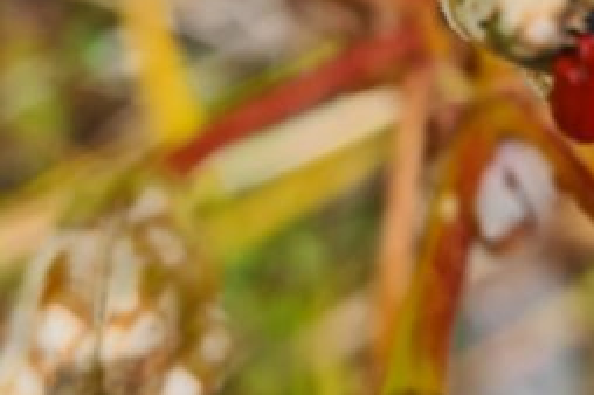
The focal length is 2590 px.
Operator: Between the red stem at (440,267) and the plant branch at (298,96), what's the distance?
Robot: ~2.5 cm
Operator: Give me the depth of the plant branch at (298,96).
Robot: ~20.9 cm
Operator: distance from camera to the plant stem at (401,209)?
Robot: ~21.2 cm
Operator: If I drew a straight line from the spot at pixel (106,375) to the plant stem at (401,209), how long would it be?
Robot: ~3.0 cm
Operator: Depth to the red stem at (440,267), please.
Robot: ~19.0 cm
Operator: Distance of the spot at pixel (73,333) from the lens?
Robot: ~19.4 cm
